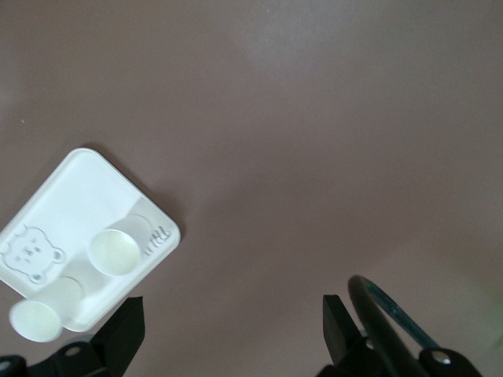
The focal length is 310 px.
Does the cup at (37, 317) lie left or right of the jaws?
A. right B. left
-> B
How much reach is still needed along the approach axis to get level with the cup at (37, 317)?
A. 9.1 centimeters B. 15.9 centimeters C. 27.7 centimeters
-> C
